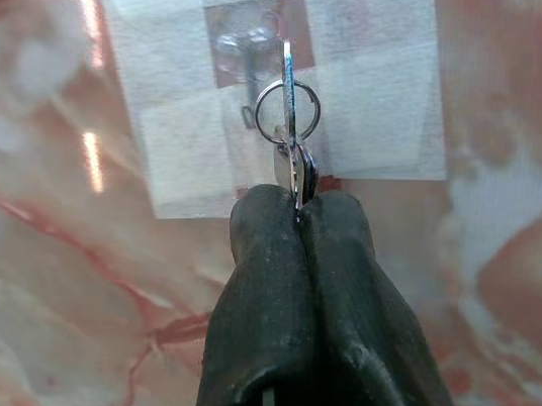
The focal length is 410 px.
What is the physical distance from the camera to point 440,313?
0.138 m

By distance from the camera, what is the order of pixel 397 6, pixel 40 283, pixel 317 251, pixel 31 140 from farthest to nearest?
pixel 40 283 → pixel 31 140 → pixel 397 6 → pixel 317 251

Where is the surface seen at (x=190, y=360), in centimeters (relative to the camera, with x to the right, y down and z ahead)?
(-3.4, 6.6, 17.2)

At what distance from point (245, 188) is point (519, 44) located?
87 mm

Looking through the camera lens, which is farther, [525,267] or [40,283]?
[40,283]

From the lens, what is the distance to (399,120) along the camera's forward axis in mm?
118

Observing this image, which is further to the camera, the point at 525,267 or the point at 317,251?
the point at 525,267

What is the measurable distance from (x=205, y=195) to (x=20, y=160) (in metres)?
0.076

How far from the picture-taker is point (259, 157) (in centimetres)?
13.1

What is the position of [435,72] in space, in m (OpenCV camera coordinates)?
(0.045, -0.036, 0.112)

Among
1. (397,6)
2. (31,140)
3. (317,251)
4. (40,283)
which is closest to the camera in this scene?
(317,251)

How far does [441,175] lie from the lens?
0.398ft

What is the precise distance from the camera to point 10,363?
201mm

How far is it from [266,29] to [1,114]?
0.105 m

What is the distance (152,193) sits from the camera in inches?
5.73

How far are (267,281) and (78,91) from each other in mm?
110

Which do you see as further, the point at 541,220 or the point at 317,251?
the point at 541,220

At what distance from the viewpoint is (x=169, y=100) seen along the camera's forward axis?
13.1 cm

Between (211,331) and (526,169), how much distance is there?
0.330 ft

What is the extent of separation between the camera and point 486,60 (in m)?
0.108

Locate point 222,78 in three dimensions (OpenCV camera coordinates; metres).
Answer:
(-0.015, -0.038, 0.125)

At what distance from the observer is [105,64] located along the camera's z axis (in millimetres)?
132

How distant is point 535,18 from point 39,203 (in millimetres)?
175
